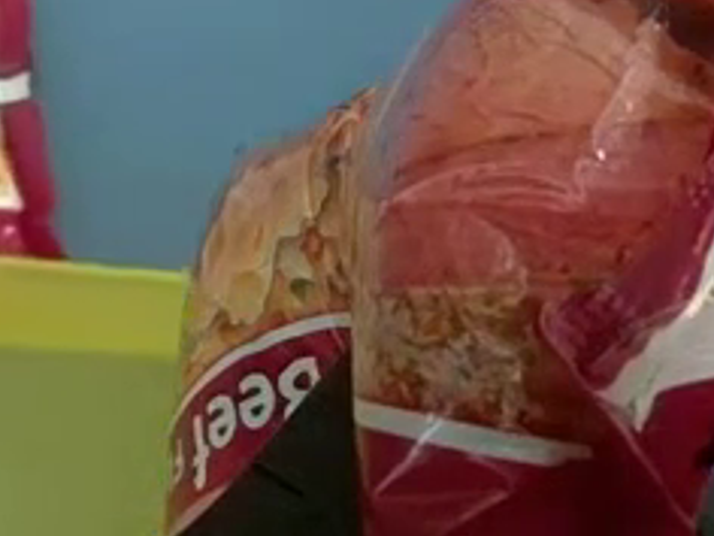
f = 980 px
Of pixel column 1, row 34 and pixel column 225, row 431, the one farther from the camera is pixel column 1, row 34.
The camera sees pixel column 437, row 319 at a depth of 7.4 centimeters.
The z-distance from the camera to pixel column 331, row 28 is 30.2 centimeters.
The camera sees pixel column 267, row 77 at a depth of 29.1 centimeters.
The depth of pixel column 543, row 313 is 7.1 centimeters.
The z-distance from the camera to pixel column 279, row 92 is 29.1 centimeters.
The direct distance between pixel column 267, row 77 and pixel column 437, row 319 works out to 22.8 centimeters.
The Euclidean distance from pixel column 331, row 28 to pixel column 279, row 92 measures 2.8 centimeters.
